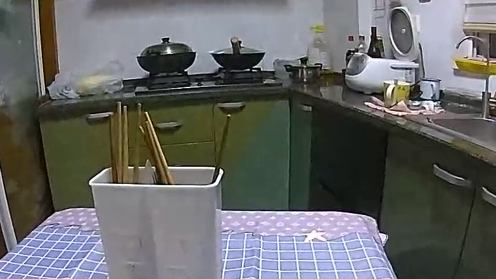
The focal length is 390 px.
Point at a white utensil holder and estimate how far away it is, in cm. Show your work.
Position in the image: (160, 233)
Edge pixels: (100, 235), (220, 237)
Span in the image = √((220 - 100)² + (237 - 235)²) = 120 px
Real span ≈ 14.0 cm
Depth = focal length × real span / span in the image = 390 × 14.0 / 120 = 45.5 cm
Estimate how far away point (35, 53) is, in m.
1.875
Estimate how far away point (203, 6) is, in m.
2.243
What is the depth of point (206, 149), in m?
1.983
